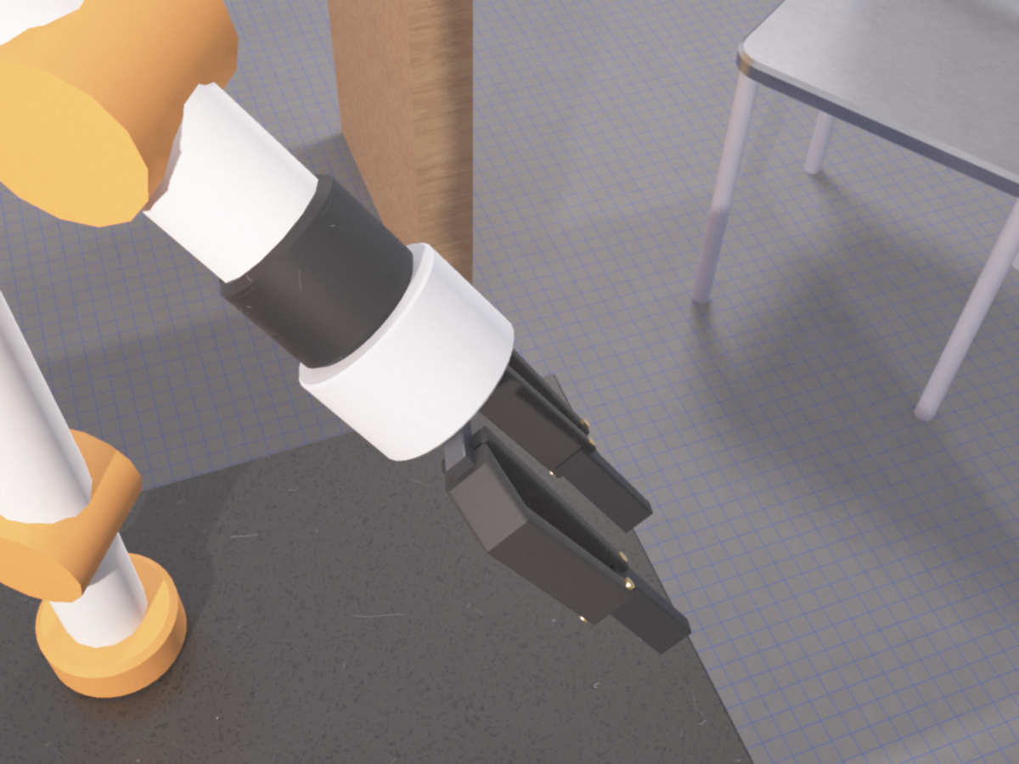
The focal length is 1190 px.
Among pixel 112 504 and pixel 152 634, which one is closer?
pixel 112 504

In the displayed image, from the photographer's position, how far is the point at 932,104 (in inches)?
57.66

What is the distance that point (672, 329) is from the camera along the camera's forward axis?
6.027ft

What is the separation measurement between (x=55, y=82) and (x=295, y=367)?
1449 mm

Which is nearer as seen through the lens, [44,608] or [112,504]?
[112,504]

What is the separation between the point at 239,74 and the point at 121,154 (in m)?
1.95

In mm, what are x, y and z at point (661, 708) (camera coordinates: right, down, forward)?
(91, 194, 709)

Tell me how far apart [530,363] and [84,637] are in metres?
1.16

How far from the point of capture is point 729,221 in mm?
1988

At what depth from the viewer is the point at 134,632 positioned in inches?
27.27

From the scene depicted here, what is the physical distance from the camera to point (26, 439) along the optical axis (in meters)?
0.54

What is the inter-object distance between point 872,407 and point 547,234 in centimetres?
58.5

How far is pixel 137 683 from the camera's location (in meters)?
0.70

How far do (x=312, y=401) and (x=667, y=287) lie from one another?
0.59 m

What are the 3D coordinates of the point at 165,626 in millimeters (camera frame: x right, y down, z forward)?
(-201, 143, 697)

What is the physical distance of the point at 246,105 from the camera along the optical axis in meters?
2.14

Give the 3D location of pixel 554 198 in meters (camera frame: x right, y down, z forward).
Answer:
(0.075, -0.310, 2.013)

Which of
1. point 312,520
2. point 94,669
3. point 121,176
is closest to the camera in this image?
point 121,176

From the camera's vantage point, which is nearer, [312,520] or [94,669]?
[94,669]

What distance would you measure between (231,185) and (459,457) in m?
0.12

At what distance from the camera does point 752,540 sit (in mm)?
1607

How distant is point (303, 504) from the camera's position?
79.1cm

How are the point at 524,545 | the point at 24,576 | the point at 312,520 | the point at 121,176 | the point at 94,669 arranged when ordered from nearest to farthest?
the point at 121,176
the point at 524,545
the point at 24,576
the point at 94,669
the point at 312,520
